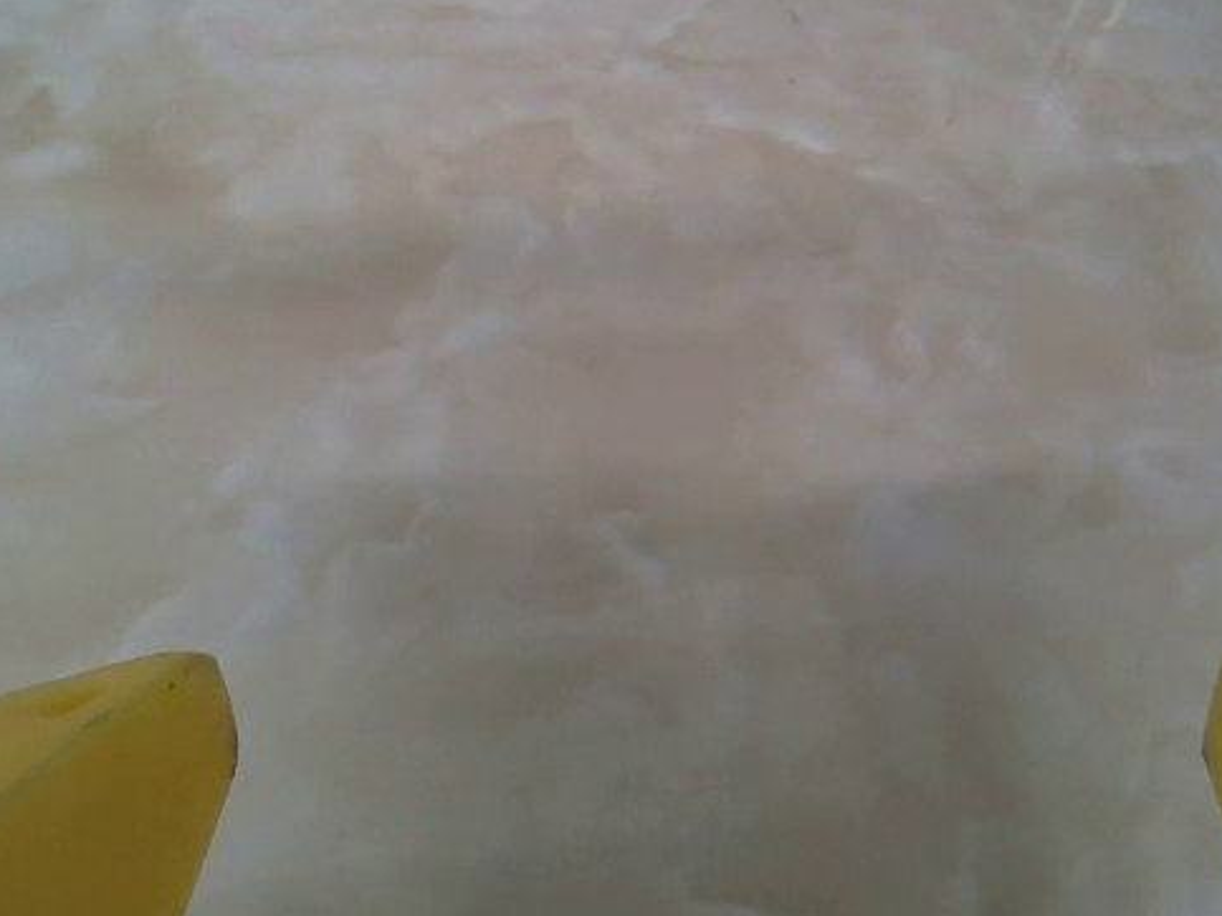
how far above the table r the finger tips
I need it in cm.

about 7.3 cm

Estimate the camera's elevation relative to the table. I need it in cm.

about 16.7 cm

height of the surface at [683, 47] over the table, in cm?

about 0.0 cm

